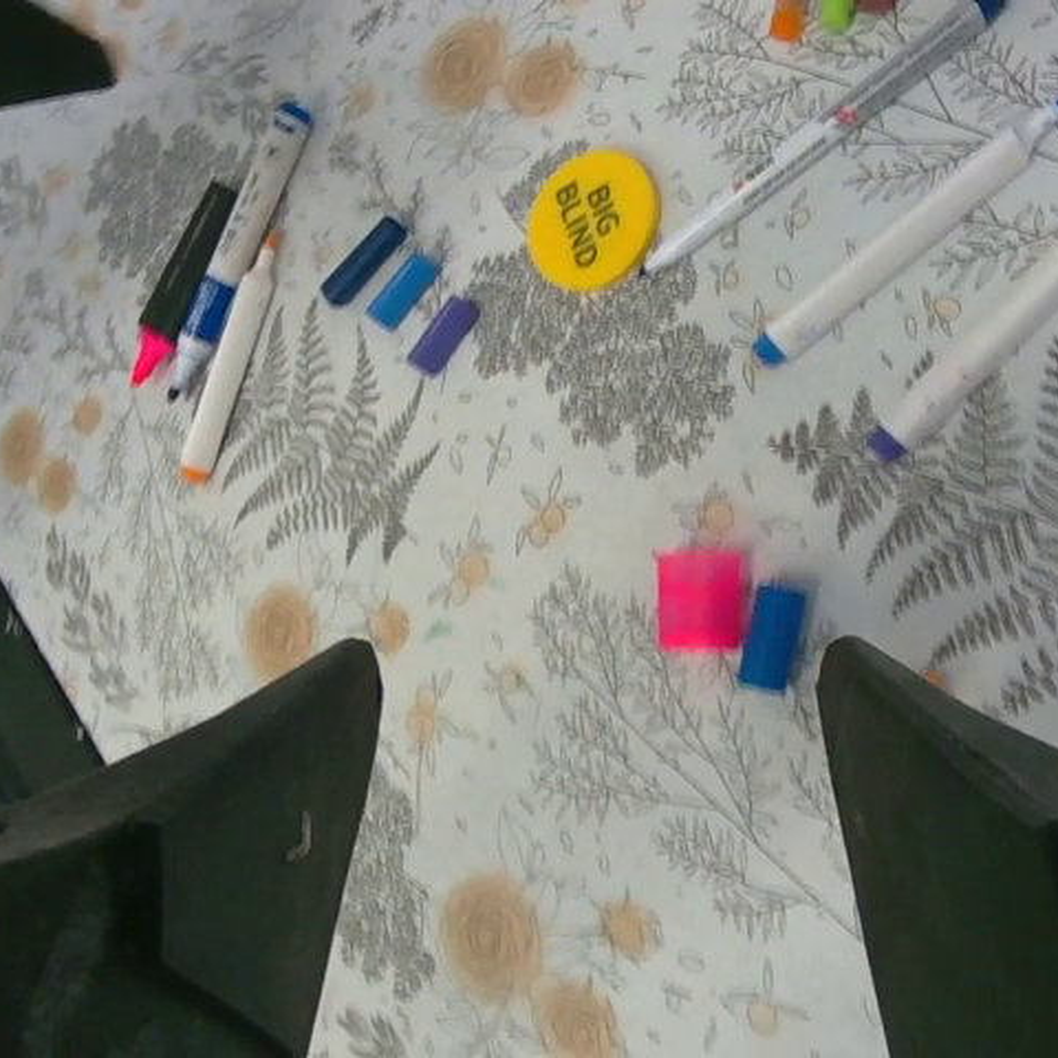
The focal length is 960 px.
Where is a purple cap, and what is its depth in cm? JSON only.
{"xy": [446, 331], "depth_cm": 35.3}
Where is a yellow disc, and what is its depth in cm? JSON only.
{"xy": [596, 208], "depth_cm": 33.0}
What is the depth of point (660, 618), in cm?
29.5
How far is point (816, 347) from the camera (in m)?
0.29
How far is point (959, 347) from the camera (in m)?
0.27
